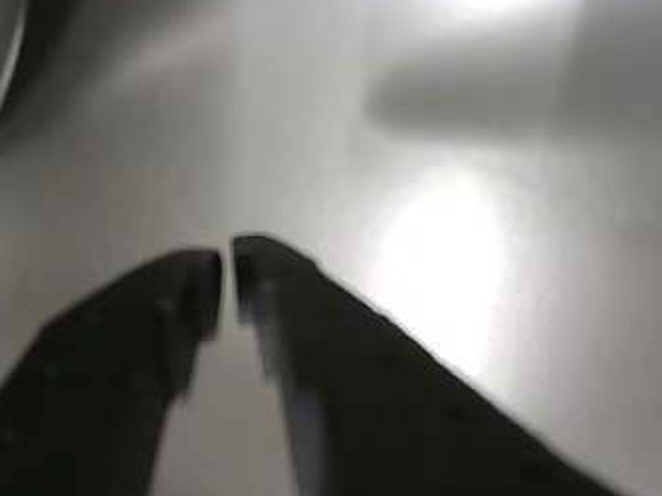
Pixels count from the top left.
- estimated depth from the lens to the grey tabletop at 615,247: 129mm
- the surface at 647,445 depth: 142mm
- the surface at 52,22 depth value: 166mm
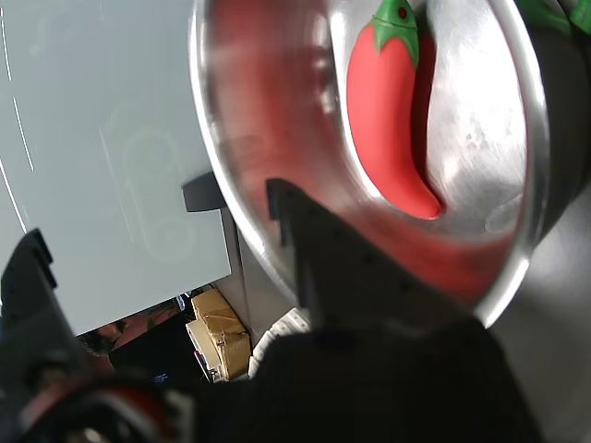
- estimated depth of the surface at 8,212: 405mm
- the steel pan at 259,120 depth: 251mm
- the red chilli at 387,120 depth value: 212mm
